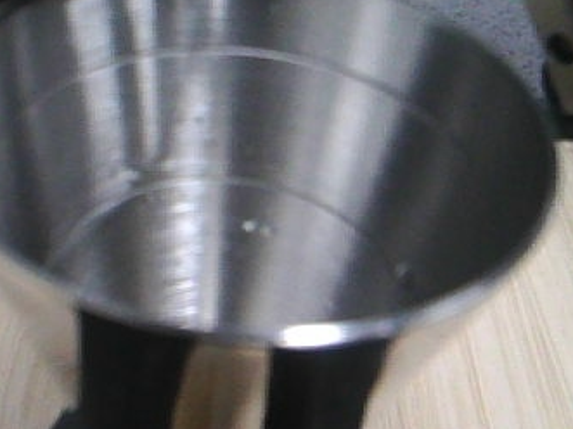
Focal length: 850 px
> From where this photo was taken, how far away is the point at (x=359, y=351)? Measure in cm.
Around 5.4 cm
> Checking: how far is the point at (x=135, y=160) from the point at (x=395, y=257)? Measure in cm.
Around 2.9 cm
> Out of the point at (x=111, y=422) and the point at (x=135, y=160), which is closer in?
The point at (x=111, y=422)
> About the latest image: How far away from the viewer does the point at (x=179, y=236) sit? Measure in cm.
Around 9.8 cm
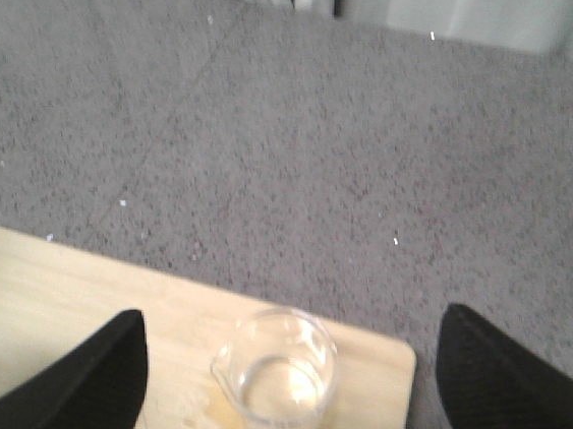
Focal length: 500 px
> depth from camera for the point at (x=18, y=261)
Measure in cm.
Around 29.8 cm
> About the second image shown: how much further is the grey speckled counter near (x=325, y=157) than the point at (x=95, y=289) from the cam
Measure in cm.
Around 8.9 cm
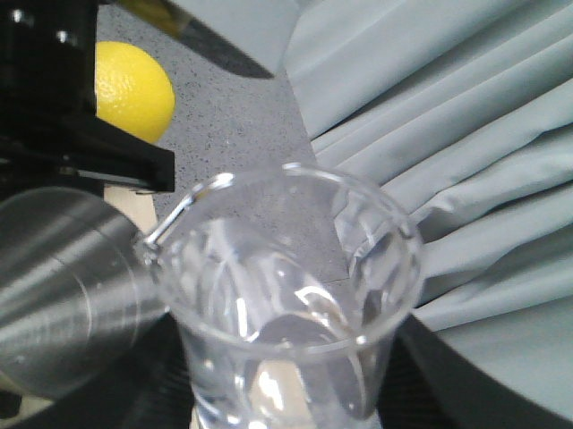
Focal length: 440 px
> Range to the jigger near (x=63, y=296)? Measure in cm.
Around 8.3 cm
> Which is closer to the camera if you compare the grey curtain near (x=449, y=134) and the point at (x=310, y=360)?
The point at (x=310, y=360)
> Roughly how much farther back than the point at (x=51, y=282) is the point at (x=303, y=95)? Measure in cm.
Around 54.8 cm
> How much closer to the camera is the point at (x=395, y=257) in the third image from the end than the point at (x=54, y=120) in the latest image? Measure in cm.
3.6 cm
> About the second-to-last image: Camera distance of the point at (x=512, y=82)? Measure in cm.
Around 42.9 cm
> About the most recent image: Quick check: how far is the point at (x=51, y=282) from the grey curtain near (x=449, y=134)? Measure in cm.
Around 49.9 cm
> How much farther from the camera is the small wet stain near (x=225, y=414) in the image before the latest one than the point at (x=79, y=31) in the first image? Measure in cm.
16.8 cm
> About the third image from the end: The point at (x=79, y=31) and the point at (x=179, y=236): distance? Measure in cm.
Around 2.9 cm
